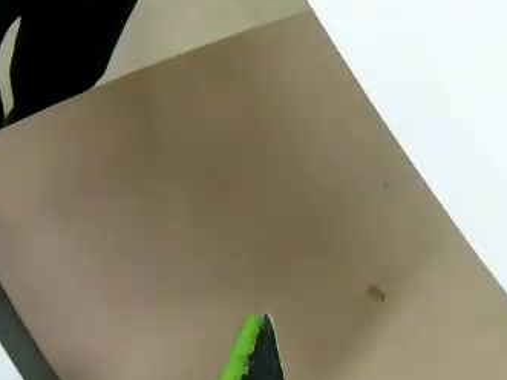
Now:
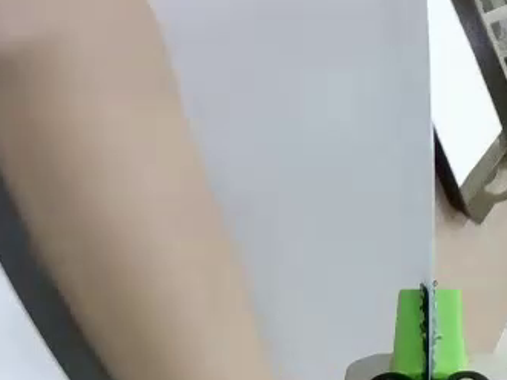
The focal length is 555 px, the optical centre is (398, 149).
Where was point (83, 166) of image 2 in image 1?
[162, 368]
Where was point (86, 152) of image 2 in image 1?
[162, 354]
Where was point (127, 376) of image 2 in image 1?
out of view
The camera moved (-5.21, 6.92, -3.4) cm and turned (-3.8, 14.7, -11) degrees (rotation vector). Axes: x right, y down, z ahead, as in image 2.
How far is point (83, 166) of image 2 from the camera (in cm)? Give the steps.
Match in image 1: (162, 368)
Lens distortion: too large to triangulate
Depth: about 29.5 cm
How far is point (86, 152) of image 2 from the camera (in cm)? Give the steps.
Match in image 1: (162, 354)
Lens distortion: too large to triangulate
Depth: about 29.7 cm
